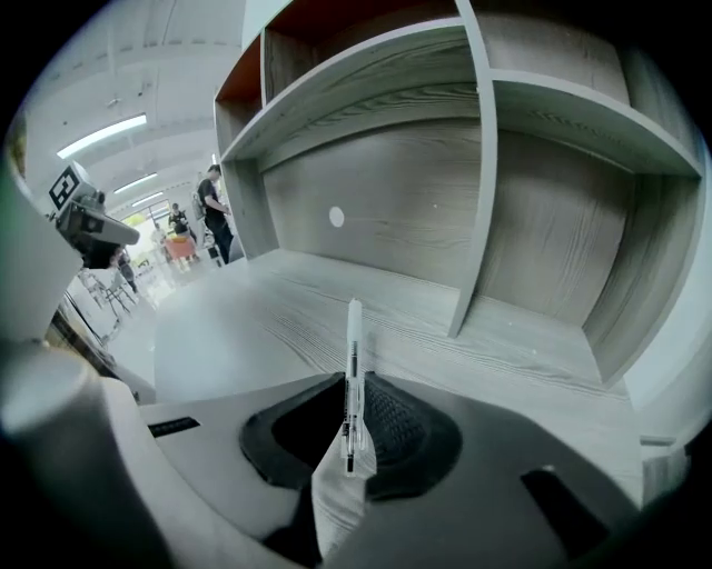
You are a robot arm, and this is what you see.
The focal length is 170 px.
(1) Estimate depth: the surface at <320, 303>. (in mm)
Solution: 288mm
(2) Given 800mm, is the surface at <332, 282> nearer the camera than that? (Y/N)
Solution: Y
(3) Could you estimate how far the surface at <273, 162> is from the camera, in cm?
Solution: 39cm
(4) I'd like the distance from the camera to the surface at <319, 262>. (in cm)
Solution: 45cm
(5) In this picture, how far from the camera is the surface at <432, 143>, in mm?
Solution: 198mm
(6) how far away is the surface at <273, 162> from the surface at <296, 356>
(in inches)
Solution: 21in
